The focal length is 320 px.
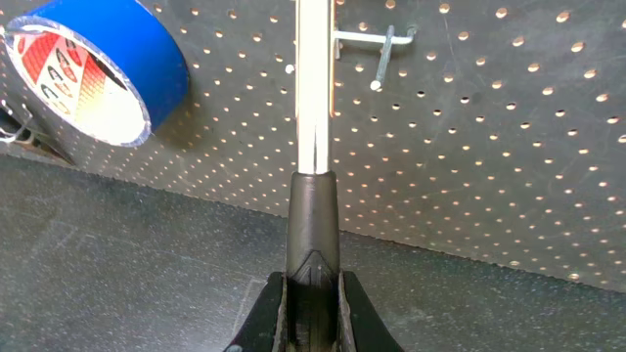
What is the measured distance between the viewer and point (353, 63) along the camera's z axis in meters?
0.19

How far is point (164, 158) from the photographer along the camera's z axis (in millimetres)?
343

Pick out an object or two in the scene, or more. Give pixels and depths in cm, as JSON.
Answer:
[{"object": "hook", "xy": [385, 61], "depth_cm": 17.5}, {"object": "pegboard", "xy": [489, 147], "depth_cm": 20.9}]

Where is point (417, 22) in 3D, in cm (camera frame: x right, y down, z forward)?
(5.4, -7.9, 16.1)

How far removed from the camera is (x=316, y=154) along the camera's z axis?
0.281ft

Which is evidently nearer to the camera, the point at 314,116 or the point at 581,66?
the point at 314,116

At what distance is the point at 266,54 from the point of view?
7.96 inches

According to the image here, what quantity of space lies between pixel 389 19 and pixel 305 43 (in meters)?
0.10

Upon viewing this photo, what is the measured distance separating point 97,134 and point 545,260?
392 mm

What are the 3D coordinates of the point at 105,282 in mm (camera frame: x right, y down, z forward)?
(-230, 116, 356)

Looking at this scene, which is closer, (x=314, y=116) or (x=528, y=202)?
(x=314, y=116)

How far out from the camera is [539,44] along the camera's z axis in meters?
0.15

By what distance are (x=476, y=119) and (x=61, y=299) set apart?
1.457 feet

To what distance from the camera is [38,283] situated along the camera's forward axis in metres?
0.36

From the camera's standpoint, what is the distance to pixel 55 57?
8.33 inches

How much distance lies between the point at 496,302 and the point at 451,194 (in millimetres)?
136

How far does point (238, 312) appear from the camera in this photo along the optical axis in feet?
1.07

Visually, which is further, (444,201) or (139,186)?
(139,186)
